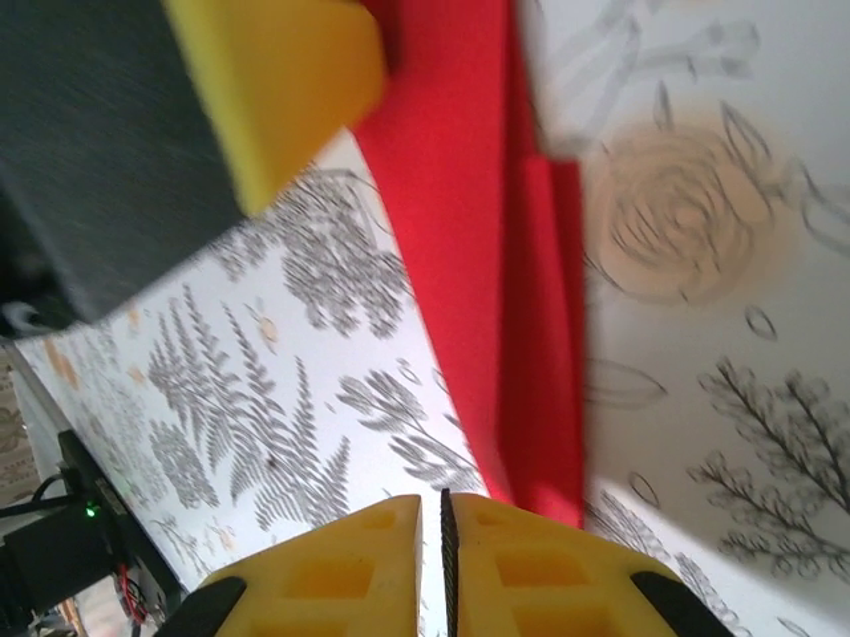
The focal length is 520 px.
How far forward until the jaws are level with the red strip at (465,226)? The red strip at (465,226) lies ahead of the gripper tips, along the gripper axis, by 2.8 cm.
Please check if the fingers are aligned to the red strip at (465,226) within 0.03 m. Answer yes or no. no
